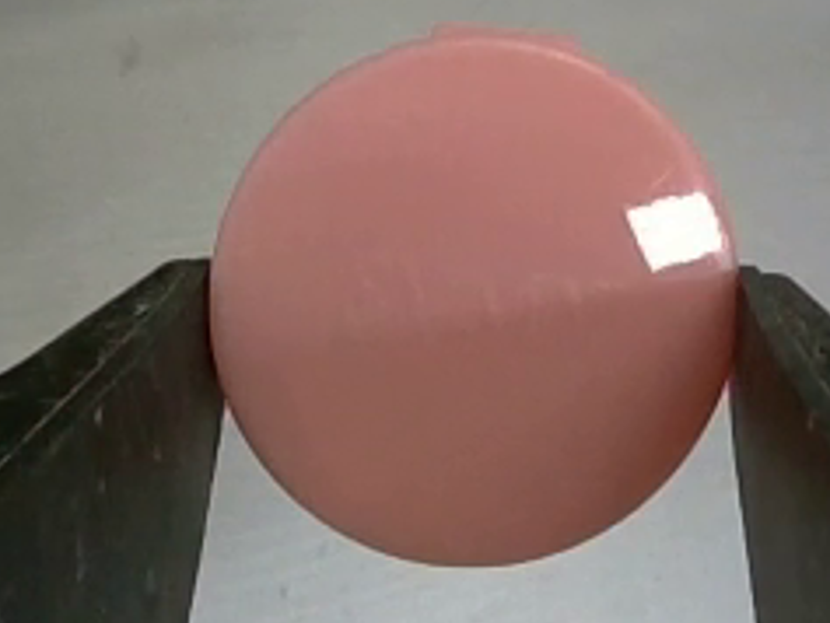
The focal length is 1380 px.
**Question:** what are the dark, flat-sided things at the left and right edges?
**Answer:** they're the jaws of the gripper.

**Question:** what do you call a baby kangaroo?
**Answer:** a joey

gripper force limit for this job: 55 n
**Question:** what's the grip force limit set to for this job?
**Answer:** the gripper force limit is 55 n.

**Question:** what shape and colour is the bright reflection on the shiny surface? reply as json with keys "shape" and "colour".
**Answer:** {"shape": "roughly square", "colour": "white"}

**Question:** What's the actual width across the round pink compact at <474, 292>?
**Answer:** 5 cm

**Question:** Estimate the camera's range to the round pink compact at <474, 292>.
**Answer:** 14 cm

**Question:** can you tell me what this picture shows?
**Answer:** a glossy round pink object, maybe a compact, is held between two dark gripper jaws above a pale grey surface.

